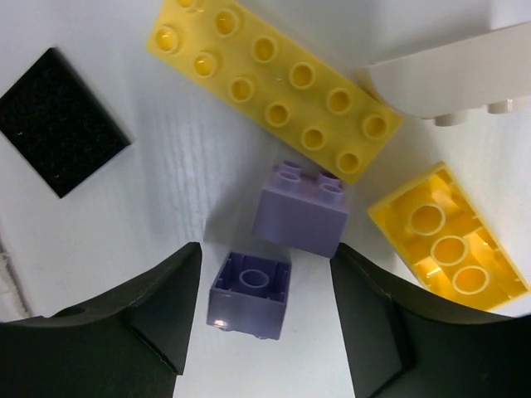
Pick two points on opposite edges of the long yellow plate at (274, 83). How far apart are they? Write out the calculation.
Physical size ~ 3.0 cm
Edge pixels: (246, 114), (295, 42)
Size in the image = sqrt((295 - 246)**2 + (114 - 42)**2) = 87 px
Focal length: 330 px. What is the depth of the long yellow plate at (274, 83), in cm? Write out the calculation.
Distance from the camera = focal length * physical size / size in the image = 330 * 3.0 / 87 = 11.4 cm
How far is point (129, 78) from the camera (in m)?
0.132
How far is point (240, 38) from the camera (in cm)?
11.4
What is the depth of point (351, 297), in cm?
11.5
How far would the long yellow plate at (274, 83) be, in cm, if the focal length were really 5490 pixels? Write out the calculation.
Distance from the camera = focal length * physical size / size in the image = 5490 * 3.0 / 87 = 189.3 cm
